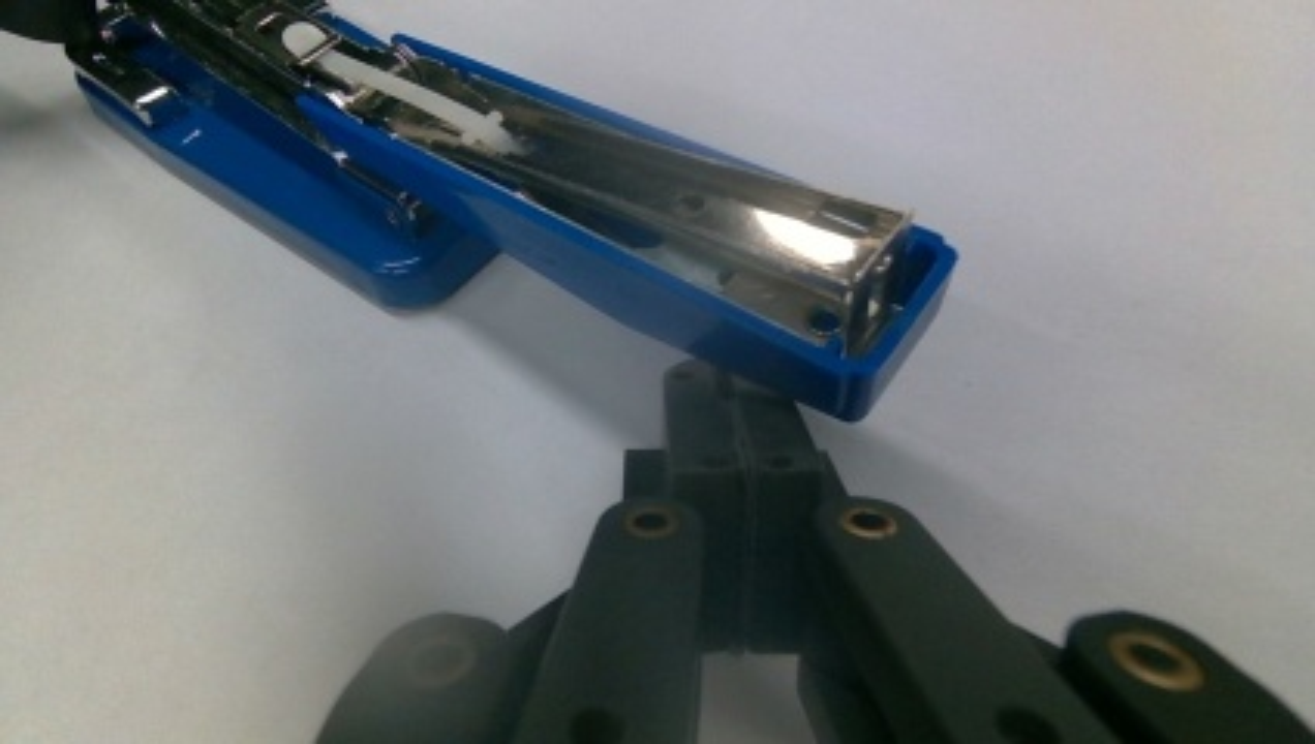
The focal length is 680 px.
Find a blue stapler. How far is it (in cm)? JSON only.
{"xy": [414, 162], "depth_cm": 11.1}
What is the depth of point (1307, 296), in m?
0.12
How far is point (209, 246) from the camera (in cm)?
14.7
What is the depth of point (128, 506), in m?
0.12
